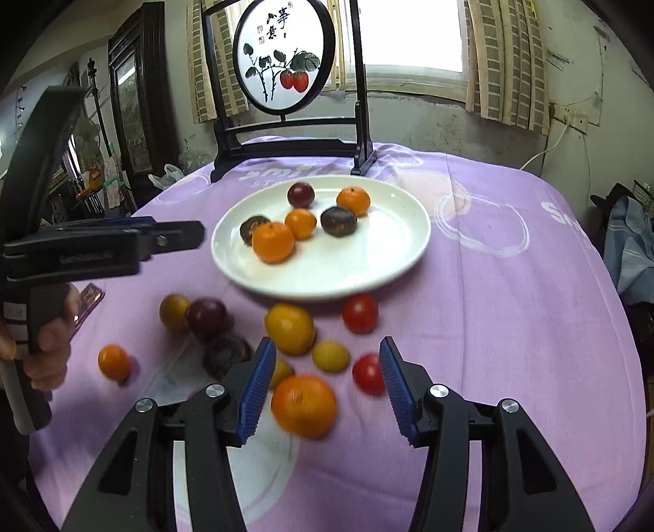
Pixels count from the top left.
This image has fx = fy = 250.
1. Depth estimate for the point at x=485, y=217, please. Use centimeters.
I'd estimate 30.6 cm.
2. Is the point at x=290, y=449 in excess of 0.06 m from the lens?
yes
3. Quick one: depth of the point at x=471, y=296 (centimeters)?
Roughly 22.1 cm from the viewpoint.
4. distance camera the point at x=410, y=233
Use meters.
Close to 0.283 m.
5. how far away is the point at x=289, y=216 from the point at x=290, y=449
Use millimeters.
Roughly 241 mm in a straight line.
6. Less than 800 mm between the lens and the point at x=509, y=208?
yes
